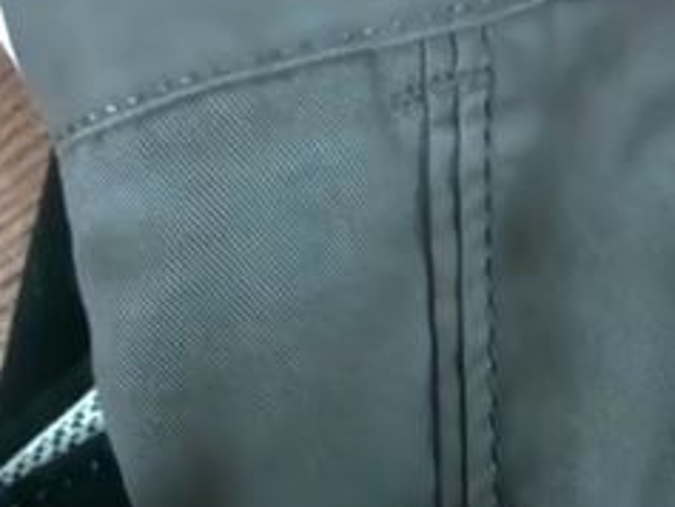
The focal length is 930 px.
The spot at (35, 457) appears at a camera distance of 103 mm.
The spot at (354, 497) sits 96 mm from the camera.
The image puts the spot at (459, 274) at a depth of 97 mm.
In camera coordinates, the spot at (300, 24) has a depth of 99 mm.
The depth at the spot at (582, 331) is 98 mm.
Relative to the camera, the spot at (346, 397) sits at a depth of 97 mm.
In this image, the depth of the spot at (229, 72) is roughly 98 mm.
